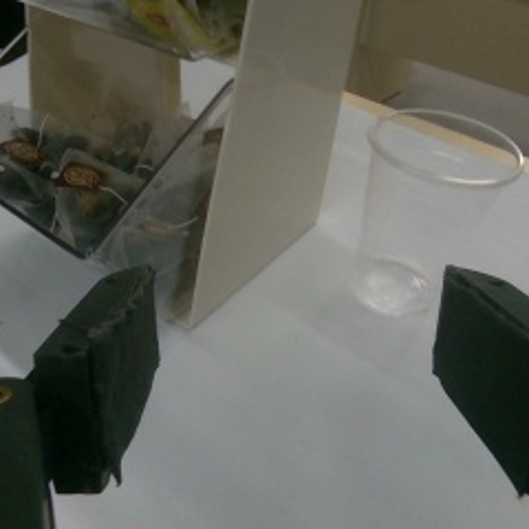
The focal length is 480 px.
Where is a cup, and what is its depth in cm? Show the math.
Position in the image: (446, 159)
Endpoints: (351, 290), (469, 116)
Span in the image = √((469 - 351)² + (290 - 116)²) = 210 px
Actual span ≈ 10.8 cm
Distance = focal length × actual span / span in the image = 480 × 10.8 / 210 = 24.7 cm
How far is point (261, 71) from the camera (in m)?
0.19
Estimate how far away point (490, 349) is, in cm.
8.1
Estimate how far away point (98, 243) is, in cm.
17.6
